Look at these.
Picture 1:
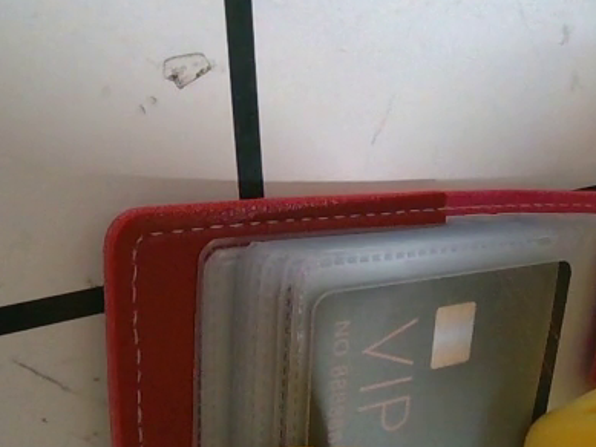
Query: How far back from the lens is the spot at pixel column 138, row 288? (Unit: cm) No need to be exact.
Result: 8
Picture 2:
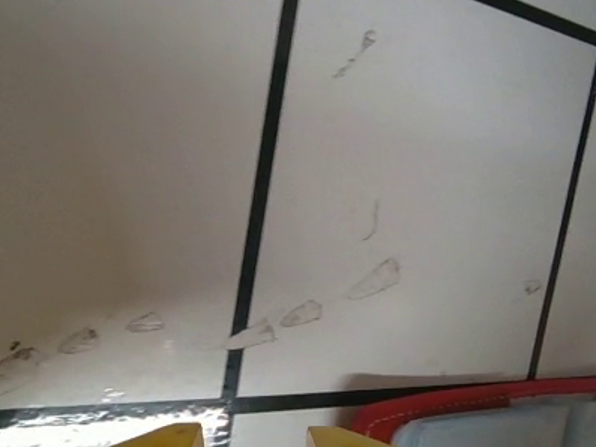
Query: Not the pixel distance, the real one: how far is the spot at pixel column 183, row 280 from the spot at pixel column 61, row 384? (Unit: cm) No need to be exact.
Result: 3
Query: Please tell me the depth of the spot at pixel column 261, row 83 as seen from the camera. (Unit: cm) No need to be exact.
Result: 12
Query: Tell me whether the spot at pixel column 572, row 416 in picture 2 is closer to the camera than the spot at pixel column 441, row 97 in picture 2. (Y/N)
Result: N.
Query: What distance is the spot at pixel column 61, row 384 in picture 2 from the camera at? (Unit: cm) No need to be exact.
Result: 11
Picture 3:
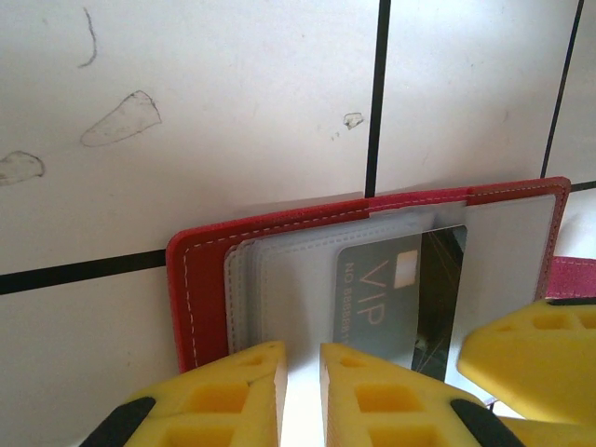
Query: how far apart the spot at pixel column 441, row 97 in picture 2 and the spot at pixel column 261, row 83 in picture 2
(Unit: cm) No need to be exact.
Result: 5
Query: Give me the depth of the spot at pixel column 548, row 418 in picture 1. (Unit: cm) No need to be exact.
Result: 11
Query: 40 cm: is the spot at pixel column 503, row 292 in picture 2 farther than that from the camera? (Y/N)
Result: N.
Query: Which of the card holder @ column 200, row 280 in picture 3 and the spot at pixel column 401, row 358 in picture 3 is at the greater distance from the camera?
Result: spot at pixel column 401, row 358 in picture 3
